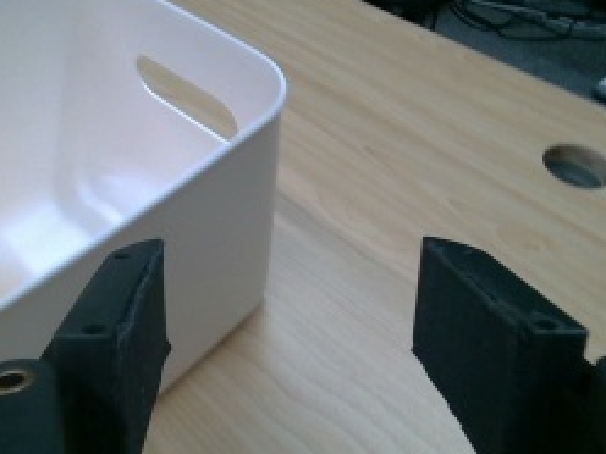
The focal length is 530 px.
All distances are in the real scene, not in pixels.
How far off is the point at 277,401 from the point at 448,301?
21.2 cm

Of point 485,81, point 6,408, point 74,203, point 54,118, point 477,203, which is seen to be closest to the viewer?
point 6,408

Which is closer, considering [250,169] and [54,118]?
[250,169]

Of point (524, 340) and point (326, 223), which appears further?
point (326, 223)

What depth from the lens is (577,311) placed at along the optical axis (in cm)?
33.6

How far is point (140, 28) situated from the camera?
0.28m

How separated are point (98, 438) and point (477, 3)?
6.878ft

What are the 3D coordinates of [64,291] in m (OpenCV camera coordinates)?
(-0.074, 0.020, 0.158)

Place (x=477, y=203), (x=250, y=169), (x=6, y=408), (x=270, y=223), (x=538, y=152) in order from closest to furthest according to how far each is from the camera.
1. (x=6, y=408)
2. (x=250, y=169)
3. (x=270, y=223)
4. (x=477, y=203)
5. (x=538, y=152)

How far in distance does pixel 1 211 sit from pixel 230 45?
0.20 meters

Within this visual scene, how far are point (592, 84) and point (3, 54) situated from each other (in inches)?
67.00

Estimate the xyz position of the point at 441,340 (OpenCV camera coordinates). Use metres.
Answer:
(0.023, 0.020, 0.094)

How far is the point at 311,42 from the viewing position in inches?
20.36

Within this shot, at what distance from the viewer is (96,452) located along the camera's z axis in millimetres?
68

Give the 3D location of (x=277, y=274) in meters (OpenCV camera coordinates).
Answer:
(-0.017, 0.030, 0.337)

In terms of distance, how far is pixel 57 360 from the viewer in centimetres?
6.5

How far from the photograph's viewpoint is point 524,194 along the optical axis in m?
0.40

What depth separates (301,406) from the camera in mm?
283

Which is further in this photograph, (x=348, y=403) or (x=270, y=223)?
(x=348, y=403)

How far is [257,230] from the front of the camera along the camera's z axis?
25.3cm

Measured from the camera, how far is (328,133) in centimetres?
43.0

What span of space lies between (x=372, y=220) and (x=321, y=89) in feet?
0.51

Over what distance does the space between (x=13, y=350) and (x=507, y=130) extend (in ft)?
1.32
